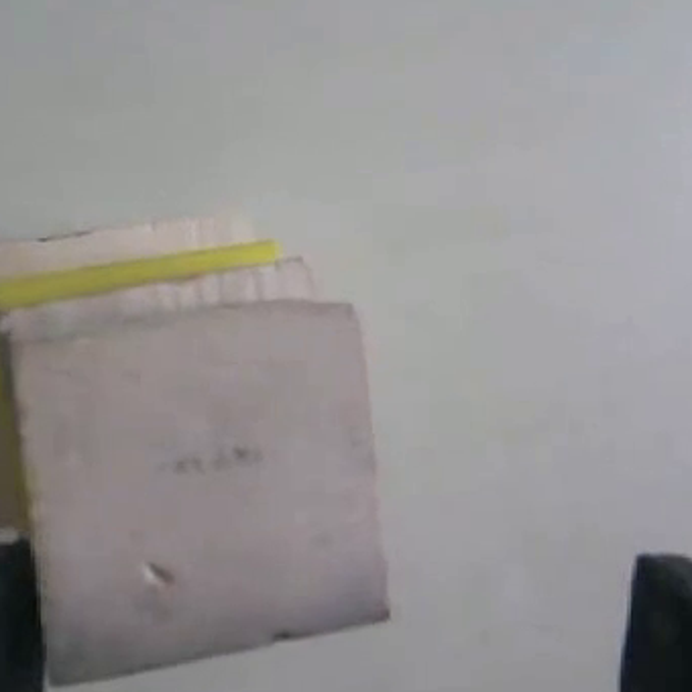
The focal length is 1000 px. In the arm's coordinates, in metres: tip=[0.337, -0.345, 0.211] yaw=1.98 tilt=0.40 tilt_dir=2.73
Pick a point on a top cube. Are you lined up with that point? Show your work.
Top cube: pixel (202, 485)
Spot straight below the gripper: (350, 622)
Gap right in the picture ≈ -0.018 m
Gap up in the picture ≈ 0.017 m
Picture right, in the arm's axes = (cos(yaw), sin(yaw)) = (cos(1.98), sin(1.98)) = (-0.398, 0.917)
Picture up, in the arm's axes = (-sin(yaw), cos(yaw)) = (-0.917, -0.398)
Move = gap right × picture right + gap up × picture up = -0.018 × (-0.398, 0.917) + 0.017 × (-0.917, -0.398) = (-0.008, -0.023) m
New position = tip + move = (0.337, -0.345) + (-0.008, -0.023) = (0.329, -0.368) m
Distance to move = √((-0.008)² + (-0.023)²) = 0.024 m
Lined up (within 0.02 m)? 0.024 ≥ 0.02, so no
